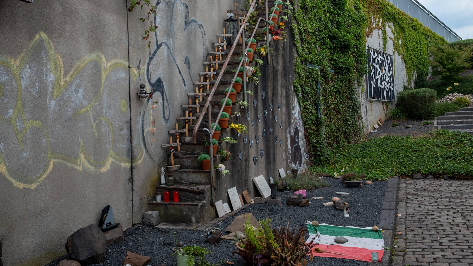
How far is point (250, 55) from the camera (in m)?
7.92
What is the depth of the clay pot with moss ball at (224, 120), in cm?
654.3
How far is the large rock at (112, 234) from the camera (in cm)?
475.8
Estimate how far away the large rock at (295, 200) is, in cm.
697.3
